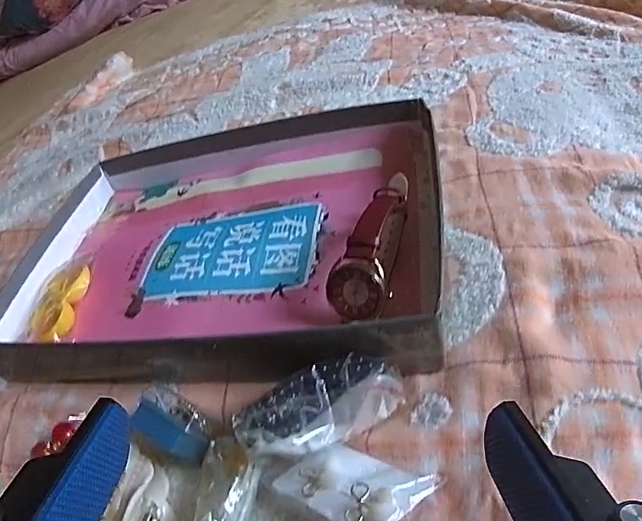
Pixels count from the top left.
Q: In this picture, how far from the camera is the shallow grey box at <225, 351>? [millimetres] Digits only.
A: 250
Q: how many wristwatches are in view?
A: just one
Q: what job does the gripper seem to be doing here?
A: sorting small accessories into a box
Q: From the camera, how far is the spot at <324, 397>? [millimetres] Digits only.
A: 224
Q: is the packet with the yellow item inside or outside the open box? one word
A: inside
